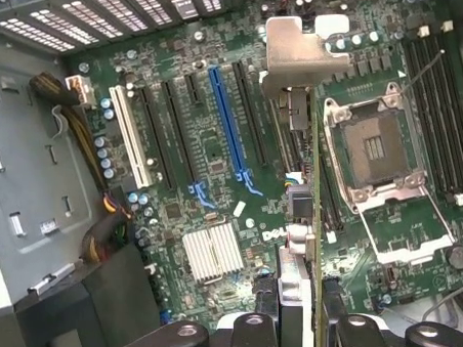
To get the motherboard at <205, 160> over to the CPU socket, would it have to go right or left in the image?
Right

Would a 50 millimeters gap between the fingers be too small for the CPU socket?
Yes

